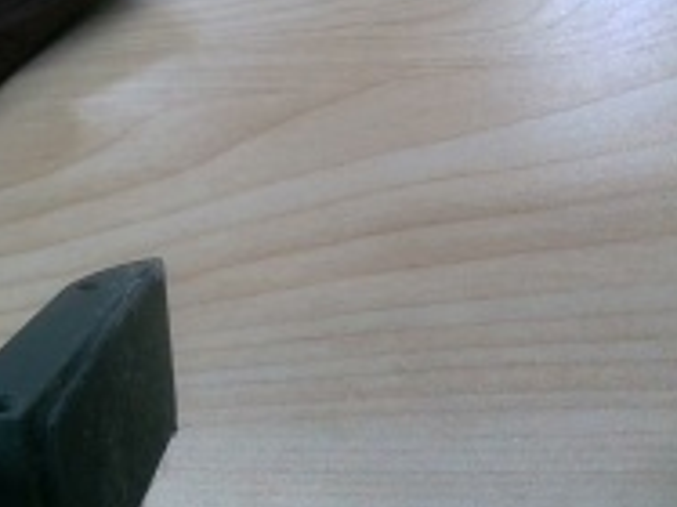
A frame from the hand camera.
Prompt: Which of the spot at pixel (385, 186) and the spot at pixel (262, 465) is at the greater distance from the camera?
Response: The spot at pixel (385, 186).

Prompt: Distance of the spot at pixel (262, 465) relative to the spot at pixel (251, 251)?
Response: About 4.6cm.

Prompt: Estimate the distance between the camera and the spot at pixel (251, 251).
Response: About 16.2cm.

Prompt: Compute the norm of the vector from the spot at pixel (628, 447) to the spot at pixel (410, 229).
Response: About 5.9cm.

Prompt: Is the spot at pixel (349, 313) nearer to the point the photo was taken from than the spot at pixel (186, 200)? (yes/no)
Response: Yes.

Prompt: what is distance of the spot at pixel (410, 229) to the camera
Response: About 15.5cm.

